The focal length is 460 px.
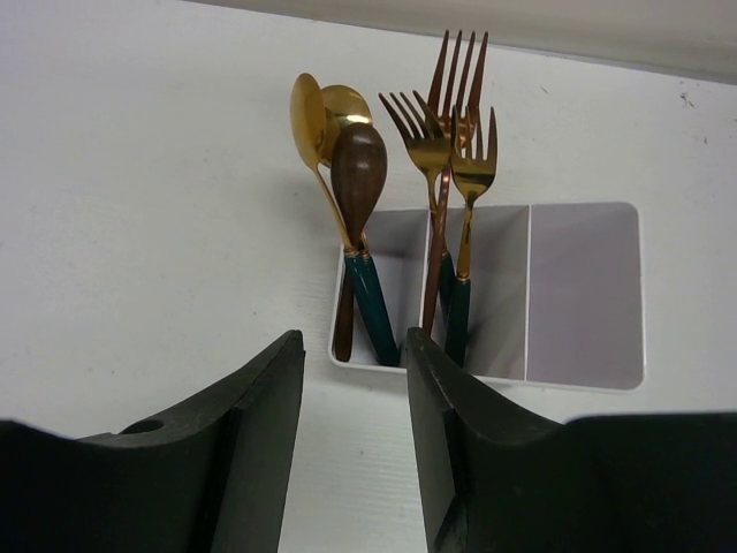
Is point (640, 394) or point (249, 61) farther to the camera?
point (249, 61)

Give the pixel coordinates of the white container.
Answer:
(495, 379)

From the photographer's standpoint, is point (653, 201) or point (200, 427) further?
point (653, 201)

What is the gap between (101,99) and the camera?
1.167 ft

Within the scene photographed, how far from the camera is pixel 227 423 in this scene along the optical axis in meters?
0.076

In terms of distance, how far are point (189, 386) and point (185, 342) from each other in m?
0.031

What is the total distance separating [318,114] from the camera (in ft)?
0.802

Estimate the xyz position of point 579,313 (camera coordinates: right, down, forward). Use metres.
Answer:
(0.118, 0.019, 0.256)

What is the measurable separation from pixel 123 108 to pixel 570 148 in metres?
0.366

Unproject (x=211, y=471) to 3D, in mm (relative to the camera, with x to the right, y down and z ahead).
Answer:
(-22, 27, 63)

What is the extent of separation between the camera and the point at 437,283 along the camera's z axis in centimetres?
28.3

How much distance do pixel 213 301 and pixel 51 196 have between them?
14.7cm

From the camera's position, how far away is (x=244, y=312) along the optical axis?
0.330 meters

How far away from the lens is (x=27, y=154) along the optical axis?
13.44 inches

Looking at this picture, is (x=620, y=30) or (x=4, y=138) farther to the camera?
(x=620, y=30)

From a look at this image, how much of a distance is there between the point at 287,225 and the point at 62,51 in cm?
23.3

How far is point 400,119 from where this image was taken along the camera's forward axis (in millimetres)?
229

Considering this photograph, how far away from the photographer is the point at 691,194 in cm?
38.3
